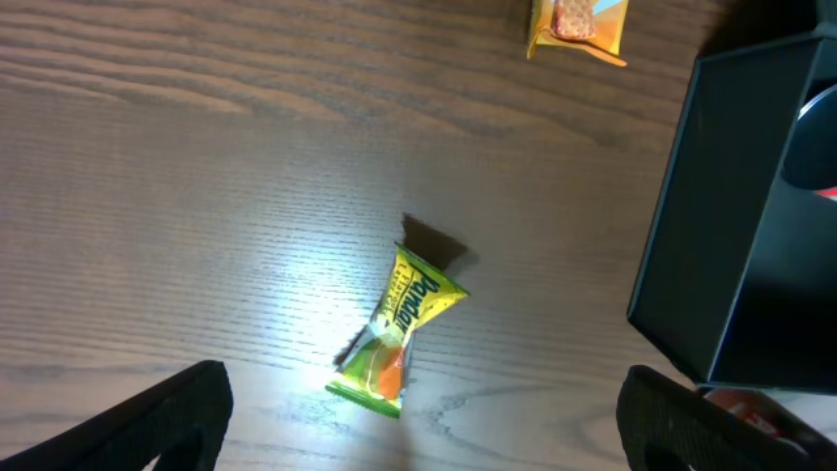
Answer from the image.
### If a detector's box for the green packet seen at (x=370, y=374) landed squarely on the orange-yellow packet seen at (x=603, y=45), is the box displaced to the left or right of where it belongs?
right

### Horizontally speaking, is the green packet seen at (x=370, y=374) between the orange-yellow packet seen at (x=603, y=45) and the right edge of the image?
no

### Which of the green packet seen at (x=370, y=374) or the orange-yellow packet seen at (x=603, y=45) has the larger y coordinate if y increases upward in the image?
the orange-yellow packet

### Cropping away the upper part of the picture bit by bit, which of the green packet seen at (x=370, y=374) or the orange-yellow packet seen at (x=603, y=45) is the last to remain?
the green packet

